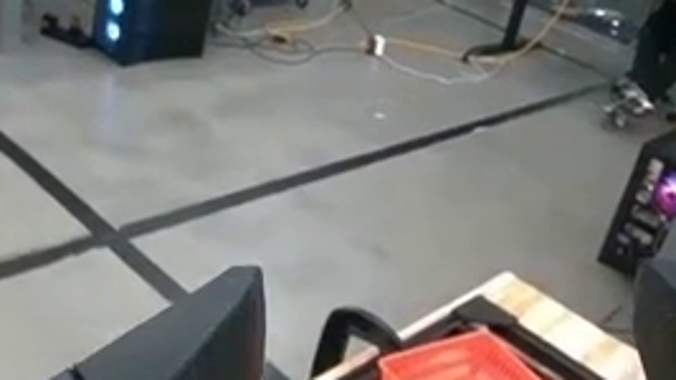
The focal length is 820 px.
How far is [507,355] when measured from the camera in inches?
35.43

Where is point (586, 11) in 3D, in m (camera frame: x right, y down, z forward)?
(1.717, -1.230, 5.533)

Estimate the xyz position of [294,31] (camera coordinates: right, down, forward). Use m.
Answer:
(-0.243, -0.930, 4.800)

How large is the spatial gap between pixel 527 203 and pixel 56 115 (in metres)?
1.955

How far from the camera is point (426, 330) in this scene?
3.151ft

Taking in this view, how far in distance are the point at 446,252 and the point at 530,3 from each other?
3285 millimetres

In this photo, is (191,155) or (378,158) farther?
(378,158)

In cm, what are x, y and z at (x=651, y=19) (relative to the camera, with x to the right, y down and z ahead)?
(177.6, -96.4, 450.9)

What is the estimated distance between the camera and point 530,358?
96.4 centimetres

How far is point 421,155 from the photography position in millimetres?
3665

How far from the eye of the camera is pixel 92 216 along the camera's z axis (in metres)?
2.702

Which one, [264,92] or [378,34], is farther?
[378,34]

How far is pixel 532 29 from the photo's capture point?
18.554 feet

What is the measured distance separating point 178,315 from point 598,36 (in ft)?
19.346

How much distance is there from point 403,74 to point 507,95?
0.616m

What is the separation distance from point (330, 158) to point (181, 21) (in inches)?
42.19

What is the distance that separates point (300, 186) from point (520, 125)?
1.592 meters

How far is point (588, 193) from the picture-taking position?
368.1 centimetres

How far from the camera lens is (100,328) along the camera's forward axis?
88.42 inches

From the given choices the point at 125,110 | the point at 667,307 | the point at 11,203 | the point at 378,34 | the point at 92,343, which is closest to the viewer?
the point at 667,307

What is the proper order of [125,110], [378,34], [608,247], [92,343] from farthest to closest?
[378,34] > [125,110] > [608,247] > [92,343]

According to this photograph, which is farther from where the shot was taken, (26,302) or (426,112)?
(426,112)

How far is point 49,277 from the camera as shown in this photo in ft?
7.816
